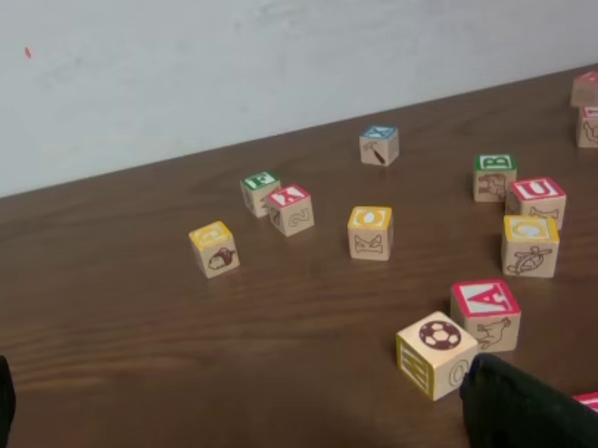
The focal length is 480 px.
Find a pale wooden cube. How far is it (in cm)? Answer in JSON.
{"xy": [532, 239], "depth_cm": 30.8}
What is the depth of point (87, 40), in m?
0.543
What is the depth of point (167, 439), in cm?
27.7
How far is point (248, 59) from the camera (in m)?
0.567
